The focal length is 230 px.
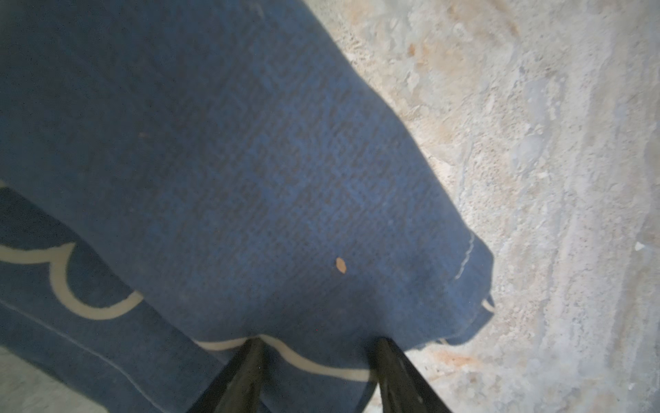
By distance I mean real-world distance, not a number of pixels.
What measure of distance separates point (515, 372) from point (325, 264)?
128 mm

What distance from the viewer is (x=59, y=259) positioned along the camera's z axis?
0.09m

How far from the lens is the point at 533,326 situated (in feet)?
0.41

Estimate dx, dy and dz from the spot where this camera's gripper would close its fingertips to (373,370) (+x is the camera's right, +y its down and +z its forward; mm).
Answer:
(21, 14, 4)

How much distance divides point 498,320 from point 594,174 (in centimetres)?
8.9

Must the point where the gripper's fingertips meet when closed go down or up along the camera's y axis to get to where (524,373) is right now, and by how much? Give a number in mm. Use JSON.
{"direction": "down", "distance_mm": 34}

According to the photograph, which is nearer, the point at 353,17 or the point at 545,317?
the point at 353,17

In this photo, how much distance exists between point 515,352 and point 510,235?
0.06m

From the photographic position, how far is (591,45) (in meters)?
0.12

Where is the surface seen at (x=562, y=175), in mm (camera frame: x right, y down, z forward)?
(124, -17, 120)

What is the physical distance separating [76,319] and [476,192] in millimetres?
178

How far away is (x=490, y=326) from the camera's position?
0.12m

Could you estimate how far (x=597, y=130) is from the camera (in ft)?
0.40

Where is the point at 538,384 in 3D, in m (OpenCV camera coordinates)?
(0.121, 0.092, 0.130)

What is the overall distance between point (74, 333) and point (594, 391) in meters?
0.27

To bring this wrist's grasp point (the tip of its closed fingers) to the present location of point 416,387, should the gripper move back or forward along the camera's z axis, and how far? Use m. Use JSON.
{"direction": "back", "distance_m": 0.028}

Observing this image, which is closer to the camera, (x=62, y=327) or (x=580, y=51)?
(x=62, y=327)

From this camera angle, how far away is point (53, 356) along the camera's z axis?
0.09 meters

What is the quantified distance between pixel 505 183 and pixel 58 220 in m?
0.19

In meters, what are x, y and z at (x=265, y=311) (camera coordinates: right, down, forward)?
(-0.023, 0.038, 0.091)

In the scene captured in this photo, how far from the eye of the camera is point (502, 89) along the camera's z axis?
11.0 cm

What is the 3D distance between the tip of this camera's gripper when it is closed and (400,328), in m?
0.03

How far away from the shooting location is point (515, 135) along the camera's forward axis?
0.11 m

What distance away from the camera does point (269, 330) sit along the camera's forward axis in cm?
9.4

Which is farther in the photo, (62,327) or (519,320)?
(519,320)
